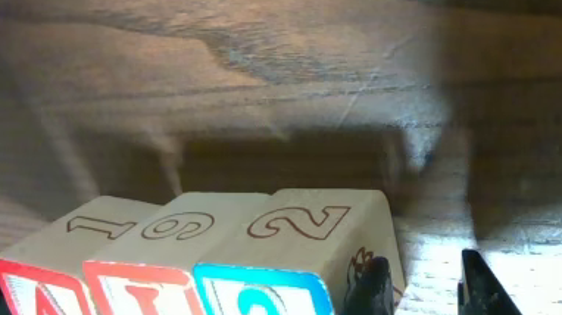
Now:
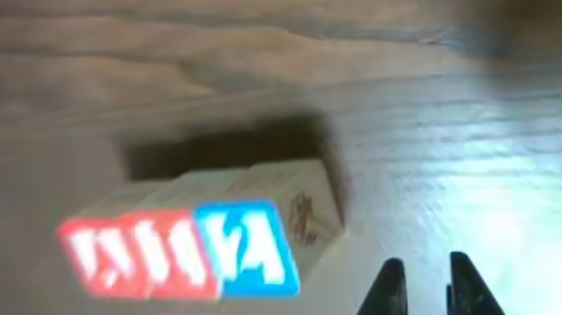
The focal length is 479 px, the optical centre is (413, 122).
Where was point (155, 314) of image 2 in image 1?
out of view
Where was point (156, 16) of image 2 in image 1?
out of view
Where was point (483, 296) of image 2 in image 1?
on the gripper
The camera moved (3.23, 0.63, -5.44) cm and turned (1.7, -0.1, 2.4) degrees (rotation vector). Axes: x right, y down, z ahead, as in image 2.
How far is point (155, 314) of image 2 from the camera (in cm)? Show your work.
Match in image 1: out of view, so can't triangulate
Depth by eye ≈ 21.2 cm
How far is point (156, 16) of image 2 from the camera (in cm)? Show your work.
Match in image 1: out of view, so can't triangulate
Depth by eye ≈ 15.8 cm
